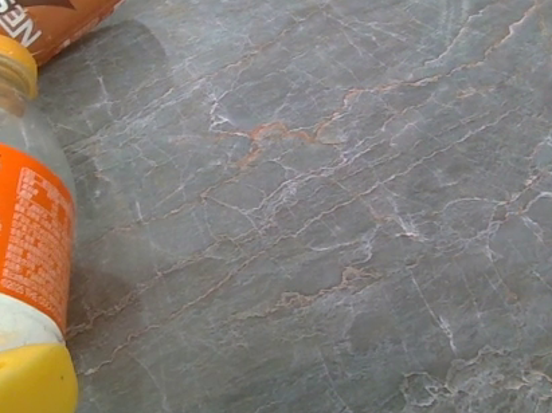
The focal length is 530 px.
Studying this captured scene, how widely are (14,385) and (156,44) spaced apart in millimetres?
232

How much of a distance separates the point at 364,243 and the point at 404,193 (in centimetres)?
2.8

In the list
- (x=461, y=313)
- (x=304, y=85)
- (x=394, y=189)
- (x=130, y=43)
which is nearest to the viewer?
(x=461, y=313)

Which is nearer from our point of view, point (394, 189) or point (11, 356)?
point (11, 356)

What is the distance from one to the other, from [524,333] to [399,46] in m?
0.16

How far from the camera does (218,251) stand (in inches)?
7.82

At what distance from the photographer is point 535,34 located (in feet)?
0.83

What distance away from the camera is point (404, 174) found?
20.9 centimetres

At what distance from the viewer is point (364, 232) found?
19.5 centimetres

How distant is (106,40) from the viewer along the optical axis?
29.3 cm

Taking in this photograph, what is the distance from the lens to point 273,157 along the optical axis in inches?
8.82

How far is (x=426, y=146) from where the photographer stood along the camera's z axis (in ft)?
0.71

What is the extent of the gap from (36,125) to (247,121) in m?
0.09

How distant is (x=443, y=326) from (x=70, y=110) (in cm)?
19.6

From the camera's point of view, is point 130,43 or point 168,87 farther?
point 130,43

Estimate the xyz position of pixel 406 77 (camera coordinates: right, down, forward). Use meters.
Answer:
(0.063, -0.062, 0.245)

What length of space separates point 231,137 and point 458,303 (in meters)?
0.12

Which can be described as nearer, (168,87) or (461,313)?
(461,313)

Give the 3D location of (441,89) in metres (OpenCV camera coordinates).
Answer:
(0.078, -0.055, 0.237)

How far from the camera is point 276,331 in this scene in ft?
0.58

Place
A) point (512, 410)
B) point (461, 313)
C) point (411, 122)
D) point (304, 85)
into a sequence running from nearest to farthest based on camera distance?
1. point (512, 410)
2. point (461, 313)
3. point (411, 122)
4. point (304, 85)

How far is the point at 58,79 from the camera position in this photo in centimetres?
27.6

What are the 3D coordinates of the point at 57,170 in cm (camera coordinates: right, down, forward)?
(-7.0, -1.2, 17.8)
